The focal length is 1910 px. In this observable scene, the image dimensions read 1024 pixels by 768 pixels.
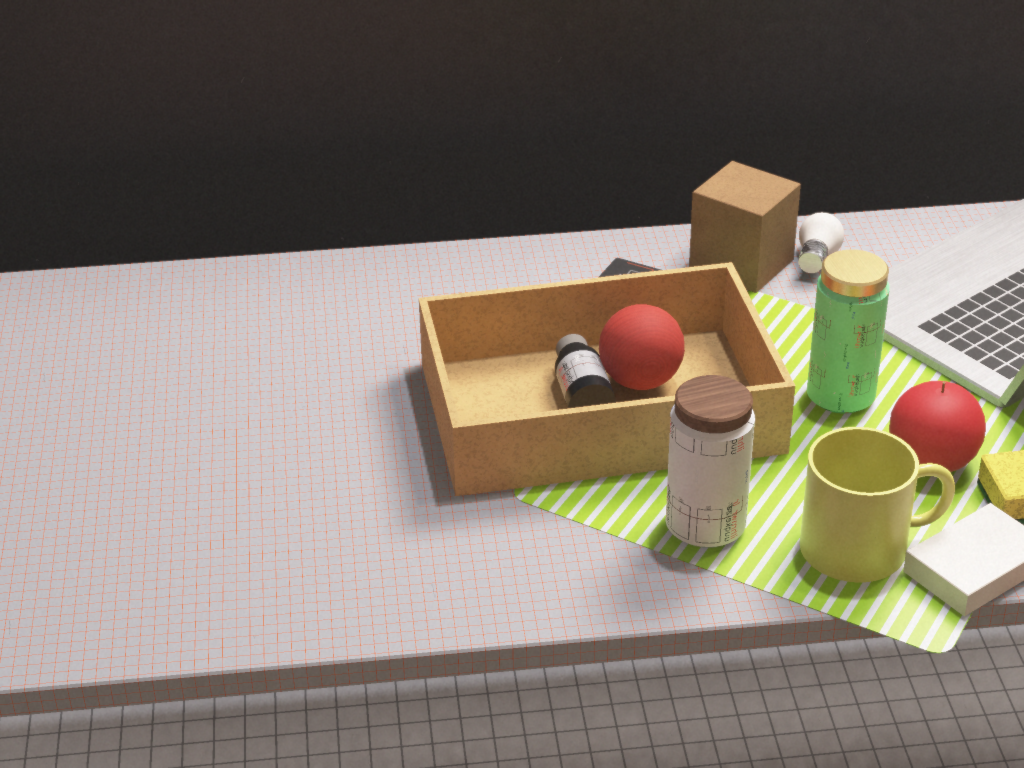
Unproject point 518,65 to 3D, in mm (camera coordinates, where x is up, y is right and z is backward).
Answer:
(348, 7, -2083)

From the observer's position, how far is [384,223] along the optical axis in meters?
2.182

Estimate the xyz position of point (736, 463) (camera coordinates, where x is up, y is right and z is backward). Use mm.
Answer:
(-64, 181, -1540)

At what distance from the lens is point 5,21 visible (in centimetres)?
198.4

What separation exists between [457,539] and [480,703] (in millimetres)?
824

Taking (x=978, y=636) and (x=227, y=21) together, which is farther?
(x=978, y=636)

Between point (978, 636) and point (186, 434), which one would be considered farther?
point (978, 636)

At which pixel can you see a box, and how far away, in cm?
(970, 559), 154.4 cm

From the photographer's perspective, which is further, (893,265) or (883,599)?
(893,265)

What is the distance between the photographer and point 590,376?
171.2cm

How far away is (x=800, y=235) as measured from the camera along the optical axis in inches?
76.34

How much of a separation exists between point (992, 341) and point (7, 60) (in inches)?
41.38

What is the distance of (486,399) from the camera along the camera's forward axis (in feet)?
5.769

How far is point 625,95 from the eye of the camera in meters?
2.120

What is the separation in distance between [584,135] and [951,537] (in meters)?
0.759

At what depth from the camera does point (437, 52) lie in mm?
2062

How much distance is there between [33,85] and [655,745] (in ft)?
3.489

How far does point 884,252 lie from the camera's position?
77.13 inches
